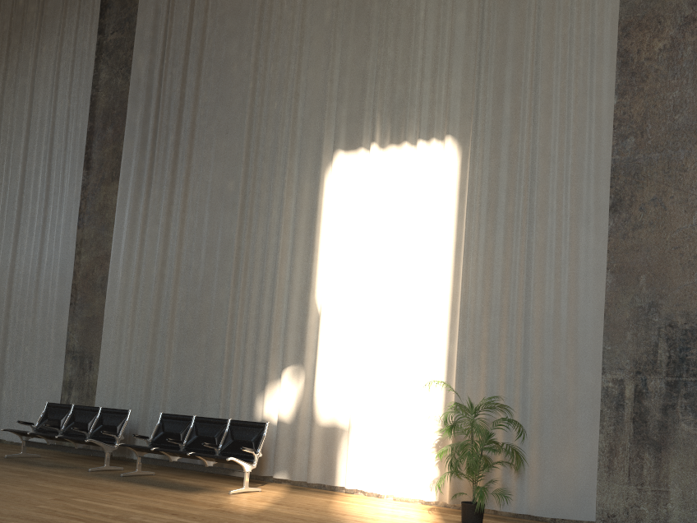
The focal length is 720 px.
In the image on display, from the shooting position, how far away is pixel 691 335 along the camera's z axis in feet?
23.6

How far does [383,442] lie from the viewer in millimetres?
8523

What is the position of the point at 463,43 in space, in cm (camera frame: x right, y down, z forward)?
(140, -263, 919)

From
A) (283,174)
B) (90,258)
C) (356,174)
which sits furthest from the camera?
(90,258)

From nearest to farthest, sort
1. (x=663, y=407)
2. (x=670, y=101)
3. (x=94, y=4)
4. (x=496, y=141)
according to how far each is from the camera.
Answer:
(x=663, y=407), (x=670, y=101), (x=496, y=141), (x=94, y=4)

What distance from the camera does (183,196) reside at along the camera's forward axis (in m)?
11.1

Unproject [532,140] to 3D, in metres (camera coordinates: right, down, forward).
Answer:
(2.09, -1.36, 8.39)

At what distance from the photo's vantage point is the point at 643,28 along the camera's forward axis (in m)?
8.19

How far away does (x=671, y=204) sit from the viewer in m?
7.60

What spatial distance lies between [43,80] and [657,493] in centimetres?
1212

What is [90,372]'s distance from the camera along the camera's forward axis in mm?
11777

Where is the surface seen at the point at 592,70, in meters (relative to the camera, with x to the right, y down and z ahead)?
(2.69, -2.08, 8.23)

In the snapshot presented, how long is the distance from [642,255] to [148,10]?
888cm

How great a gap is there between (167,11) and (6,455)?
23.7 feet

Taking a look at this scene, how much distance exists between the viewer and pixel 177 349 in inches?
420

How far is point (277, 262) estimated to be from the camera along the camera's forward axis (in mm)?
9922

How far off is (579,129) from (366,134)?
2766 mm

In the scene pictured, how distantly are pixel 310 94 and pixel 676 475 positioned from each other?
6681 millimetres

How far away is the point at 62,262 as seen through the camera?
40.6 feet

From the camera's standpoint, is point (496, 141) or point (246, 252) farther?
point (246, 252)

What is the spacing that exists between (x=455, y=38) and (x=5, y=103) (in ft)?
29.8

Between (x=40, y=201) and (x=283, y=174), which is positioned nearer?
(x=283, y=174)

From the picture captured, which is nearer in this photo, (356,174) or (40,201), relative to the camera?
(356,174)
